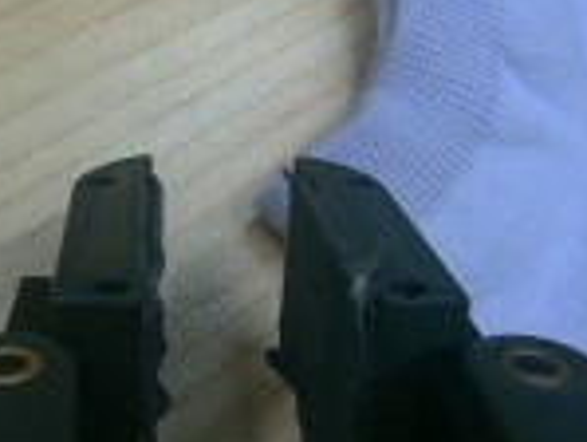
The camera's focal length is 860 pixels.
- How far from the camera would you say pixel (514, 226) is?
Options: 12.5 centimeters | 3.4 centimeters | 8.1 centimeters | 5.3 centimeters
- 12.5 centimeters
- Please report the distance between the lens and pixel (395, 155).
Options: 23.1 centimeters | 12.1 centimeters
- 12.1 centimeters
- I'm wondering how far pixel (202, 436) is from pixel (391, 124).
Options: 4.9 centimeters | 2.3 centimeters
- 4.9 centimeters
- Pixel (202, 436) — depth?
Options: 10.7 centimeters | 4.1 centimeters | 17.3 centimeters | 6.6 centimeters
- 10.7 centimeters
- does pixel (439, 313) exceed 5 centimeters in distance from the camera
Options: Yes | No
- Yes
